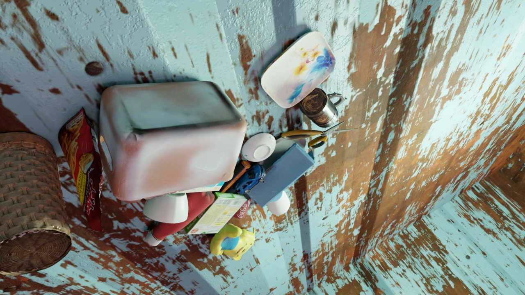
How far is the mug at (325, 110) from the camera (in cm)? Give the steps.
Endpoints: (298, 103), (337, 117)
Real size ≈ 11.3 cm
Size in pixels = √((337 − 298)² + (117 − 103)²) = 41 px
Focal length ≈ 380 px
Distance = focal length × real size ÷ size in pixels = 380 × 11.3 ÷ 41 = 104.7 cm
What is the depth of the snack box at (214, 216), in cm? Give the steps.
Endpoints: (182, 229), (247, 199)
Real size ≈ 21.9 cm
Size in pixels = √((247 − 182)² + (229 − 199)²) = 72 px
Distance = focal length × real size ÷ size in pixels = 380 × 21.9 ÷ 72 = 115.6 cm
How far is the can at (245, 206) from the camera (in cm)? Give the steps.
Endpoints: (249, 196), (237, 218)
Real size ≈ 8.3 cm
Size in pixels = √((249 − 237)² + (218 − 196)²) = 25 px
Distance = focal length × real size ÷ size in pixels = 380 × 8.3 ÷ 25 = 126.2 cm
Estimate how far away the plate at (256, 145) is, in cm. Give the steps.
Endpoints: (242, 147), (275, 147)
Real size ≈ 9.5 cm
Size in pixels = 275 − 242 = 33 px
Distance = focal length × real size ÷ size in pixels = 380 × 9.5 ÷ 33 = 109.4 cm
